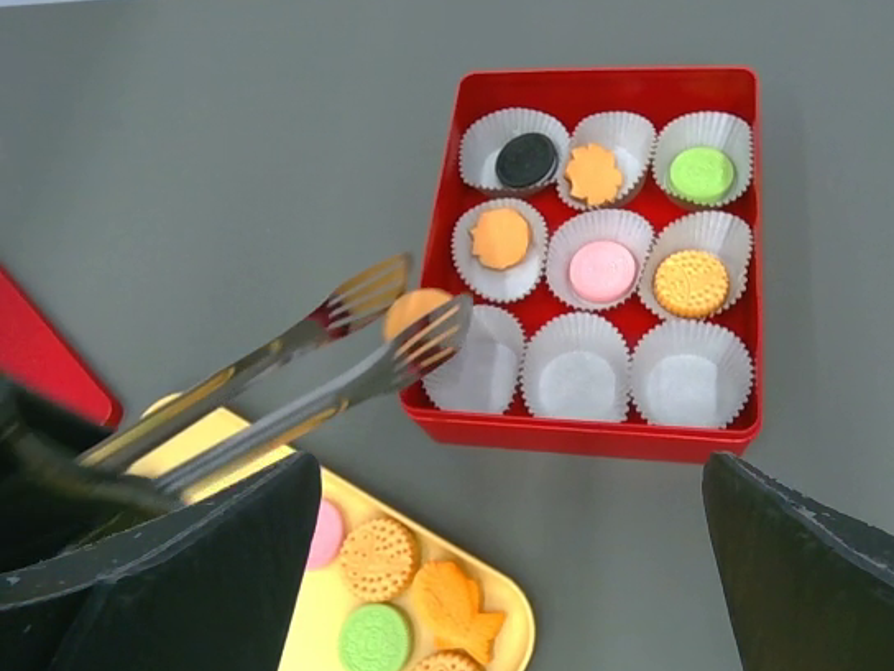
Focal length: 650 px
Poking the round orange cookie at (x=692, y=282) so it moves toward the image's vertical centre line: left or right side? right
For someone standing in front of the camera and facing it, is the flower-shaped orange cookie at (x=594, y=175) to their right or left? left
